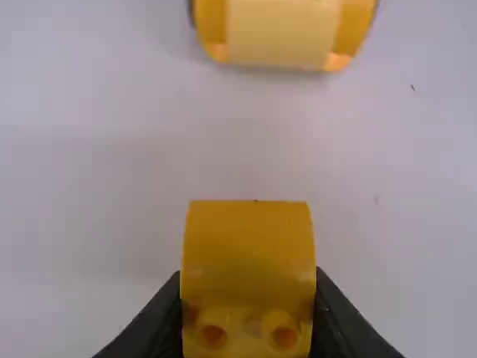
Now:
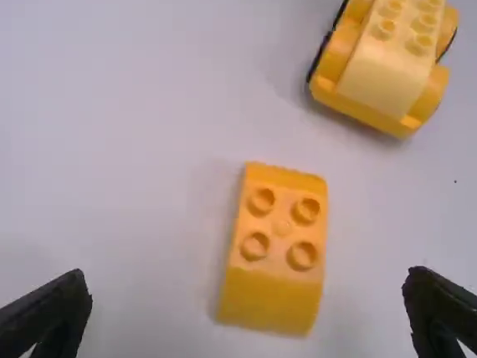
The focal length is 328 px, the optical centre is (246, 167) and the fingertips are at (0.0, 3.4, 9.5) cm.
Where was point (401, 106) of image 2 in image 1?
[320, 49]
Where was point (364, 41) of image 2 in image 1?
out of view
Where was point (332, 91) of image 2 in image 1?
[227, 50]
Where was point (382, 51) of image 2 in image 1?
out of view
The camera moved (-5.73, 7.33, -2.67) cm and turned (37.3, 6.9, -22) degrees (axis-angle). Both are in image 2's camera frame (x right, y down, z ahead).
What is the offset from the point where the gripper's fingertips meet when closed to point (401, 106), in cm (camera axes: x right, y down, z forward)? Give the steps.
In image 1: (320, 49)
Lens distortion: small
With the camera's turn undone = (320, 49) rotated by (-37.3, -6.9, 22) degrees = (276, 294)
Disparity in y = 294 - 106 = 188 px
Pixels from centre = 294 - 167 = 127 px
Depth = (focal length × move down - pixels from centre × move ahead) / disparity = (328 × 7.33 - 127 × (-2.67)) / 188 = (2404.24 - (-339.09)) / 188 = 2743.33 / 188 = 14.6 cm
Right of the camera = (x - centre x) × depth / focal length = (401 - 246) × 14.6 / 328 = 6.9 cm
Down from the camera = (y - centre y) × depth / focal length = (106 - 167) × 14.6 / 328 = -2.7 cm
From the fingertips = (right, down, depth) - fingertips = (6.9, -2.7, 14.6) - (0.0, 3.4, 9.5) = (6.9, -6.1, 5.1) cm
Is that point where the fingertips would close? no
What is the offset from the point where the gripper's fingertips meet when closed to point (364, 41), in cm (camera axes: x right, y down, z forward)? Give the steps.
In image 1: out of view, so can't triangulate
Depth by eye ≈ 13.8 cm
Right of the camera = (x - centre x) × depth / focal length = (364 - 246) × 13.8 / 328 = 5.0 cm
Down from the camera = (y - centre y) × depth / focal length = (41 - 167) × 13.8 / 328 = -5.3 cm
From the fingertips = (right, down, depth) - fingertips = (5.0, -5.3, 13.8) - (0.0, 3.4, 9.5) = (5.0, -8.7, 4.3) cm
Is that point where the fingertips would close? no
